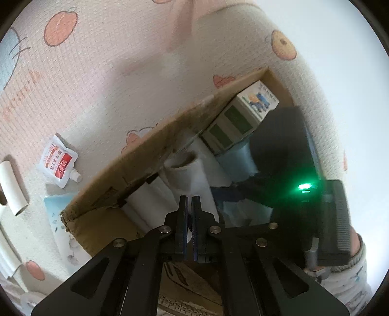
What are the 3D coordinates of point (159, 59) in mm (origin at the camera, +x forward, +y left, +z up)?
(271, 71, 229)

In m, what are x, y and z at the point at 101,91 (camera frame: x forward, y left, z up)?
(0.230, 0.177, 0.140)

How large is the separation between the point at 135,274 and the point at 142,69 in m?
0.337

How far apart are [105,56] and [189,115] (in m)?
0.251

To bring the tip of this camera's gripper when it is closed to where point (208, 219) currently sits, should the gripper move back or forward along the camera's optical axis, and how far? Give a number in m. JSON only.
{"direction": "back", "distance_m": 0.038}

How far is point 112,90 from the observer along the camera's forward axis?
0.793 ft

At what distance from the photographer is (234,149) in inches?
7.57

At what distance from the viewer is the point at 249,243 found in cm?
6.8

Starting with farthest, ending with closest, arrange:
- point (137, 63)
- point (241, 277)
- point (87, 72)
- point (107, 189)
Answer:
point (137, 63) → point (87, 72) → point (107, 189) → point (241, 277)

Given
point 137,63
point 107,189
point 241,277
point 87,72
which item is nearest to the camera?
point 241,277

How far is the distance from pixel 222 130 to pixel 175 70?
19.2cm

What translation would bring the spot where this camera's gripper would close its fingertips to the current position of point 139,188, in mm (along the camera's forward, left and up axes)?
(44, 64, 2)

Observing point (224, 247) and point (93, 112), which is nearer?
point (224, 247)

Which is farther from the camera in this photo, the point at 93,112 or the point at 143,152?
the point at 93,112

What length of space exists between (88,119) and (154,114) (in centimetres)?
13.1

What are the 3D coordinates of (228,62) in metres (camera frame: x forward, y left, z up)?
(0.221, -0.066, 0.180)

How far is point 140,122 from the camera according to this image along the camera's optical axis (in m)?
0.264

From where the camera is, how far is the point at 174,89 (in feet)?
0.954

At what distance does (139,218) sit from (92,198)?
0.374 feet

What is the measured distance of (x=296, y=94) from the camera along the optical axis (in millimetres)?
176

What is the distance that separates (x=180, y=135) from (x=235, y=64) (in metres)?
0.190

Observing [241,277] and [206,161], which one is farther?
[206,161]

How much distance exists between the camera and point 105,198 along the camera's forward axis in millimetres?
99

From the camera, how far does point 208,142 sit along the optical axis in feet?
0.816

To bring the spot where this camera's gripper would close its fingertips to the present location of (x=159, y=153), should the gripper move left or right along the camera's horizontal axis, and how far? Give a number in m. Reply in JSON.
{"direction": "left", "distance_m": 0.028}

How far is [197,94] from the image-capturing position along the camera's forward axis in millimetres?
309

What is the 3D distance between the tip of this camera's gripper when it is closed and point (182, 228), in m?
0.048
